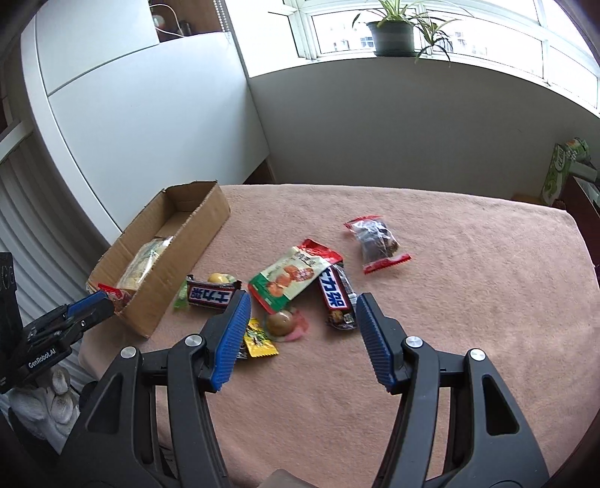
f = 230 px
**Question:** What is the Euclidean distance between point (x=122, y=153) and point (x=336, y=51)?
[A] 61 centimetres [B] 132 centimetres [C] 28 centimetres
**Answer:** [B] 132 centimetres

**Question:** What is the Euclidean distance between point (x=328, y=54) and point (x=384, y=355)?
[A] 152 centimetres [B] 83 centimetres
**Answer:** [A] 152 centimetres

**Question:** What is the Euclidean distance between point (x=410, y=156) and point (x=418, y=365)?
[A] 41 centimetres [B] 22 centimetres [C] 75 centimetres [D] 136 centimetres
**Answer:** [C] 75 centimetres

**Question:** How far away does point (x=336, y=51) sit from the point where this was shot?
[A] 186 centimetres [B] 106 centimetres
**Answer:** [B] 106 centimetres

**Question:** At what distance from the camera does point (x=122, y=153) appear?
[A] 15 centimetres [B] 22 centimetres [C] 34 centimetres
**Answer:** [C] 34 centimetres

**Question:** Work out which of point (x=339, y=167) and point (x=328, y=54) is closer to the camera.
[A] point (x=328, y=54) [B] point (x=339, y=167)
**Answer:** [B] point (x=339, y=167)

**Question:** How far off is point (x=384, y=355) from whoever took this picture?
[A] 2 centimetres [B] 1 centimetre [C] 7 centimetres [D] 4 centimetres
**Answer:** [C] 7 centimetres

